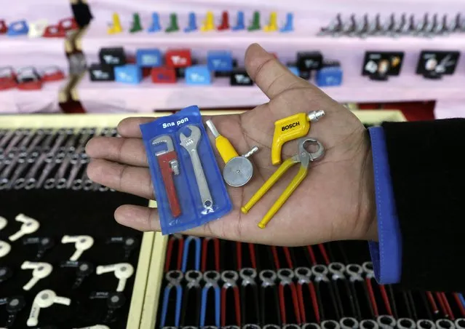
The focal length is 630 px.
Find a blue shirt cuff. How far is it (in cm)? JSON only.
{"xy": [384, 215], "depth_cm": 38.7}
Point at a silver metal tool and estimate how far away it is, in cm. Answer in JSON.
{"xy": [197, 165], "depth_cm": 44.8}
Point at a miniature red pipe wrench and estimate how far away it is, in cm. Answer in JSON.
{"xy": [169, 171], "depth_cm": 44.6}
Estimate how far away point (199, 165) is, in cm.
44.8
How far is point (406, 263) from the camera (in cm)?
37.5
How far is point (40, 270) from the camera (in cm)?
43.9
